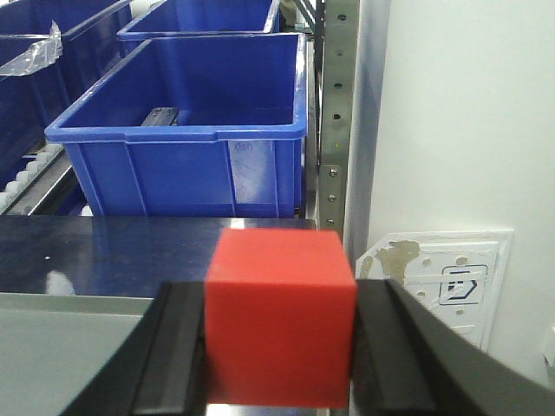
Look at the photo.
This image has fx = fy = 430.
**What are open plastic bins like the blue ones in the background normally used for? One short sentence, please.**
They are normally used for storing and carrying parts or other items.

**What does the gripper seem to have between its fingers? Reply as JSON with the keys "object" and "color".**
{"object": "block", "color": "red"}

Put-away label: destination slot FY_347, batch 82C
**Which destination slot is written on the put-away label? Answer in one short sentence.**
The destination slot is FY_347.

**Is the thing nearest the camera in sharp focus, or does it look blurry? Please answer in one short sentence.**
It looks blurry, while the background is sharper.

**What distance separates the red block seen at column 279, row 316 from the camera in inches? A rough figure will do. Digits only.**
4

